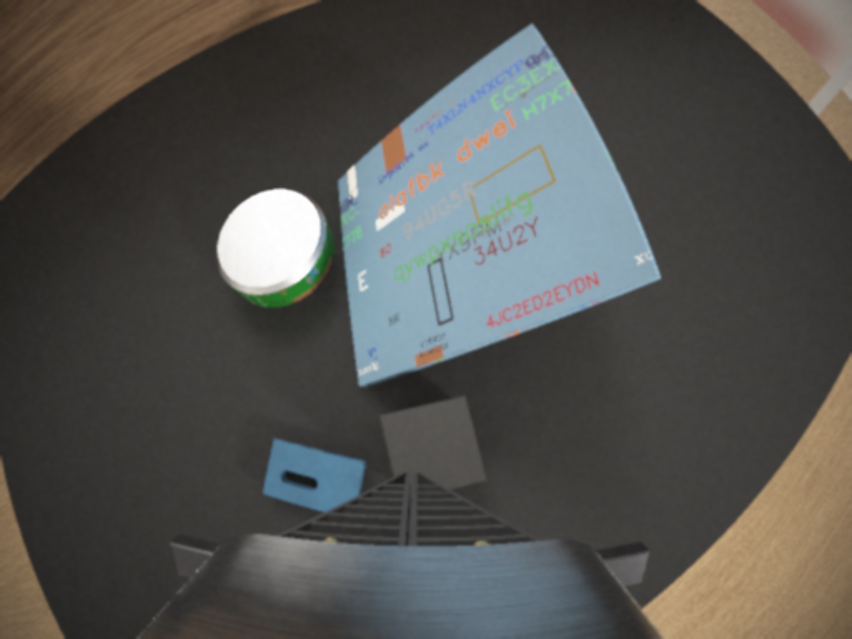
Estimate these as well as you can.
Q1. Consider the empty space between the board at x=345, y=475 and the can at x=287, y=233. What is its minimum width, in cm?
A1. 9.4

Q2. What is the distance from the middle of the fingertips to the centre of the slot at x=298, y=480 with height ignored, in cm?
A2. 7.6

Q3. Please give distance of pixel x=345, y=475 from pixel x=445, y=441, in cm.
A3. 7.4

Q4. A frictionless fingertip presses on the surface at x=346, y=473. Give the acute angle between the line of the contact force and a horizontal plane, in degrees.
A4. 90

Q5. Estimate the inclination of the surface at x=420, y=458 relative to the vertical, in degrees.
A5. 90

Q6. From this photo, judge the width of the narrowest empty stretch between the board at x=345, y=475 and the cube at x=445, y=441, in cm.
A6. 1.9

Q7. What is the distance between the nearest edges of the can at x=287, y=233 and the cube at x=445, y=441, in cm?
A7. 10.4

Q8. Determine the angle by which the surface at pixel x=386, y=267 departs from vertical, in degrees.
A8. 45

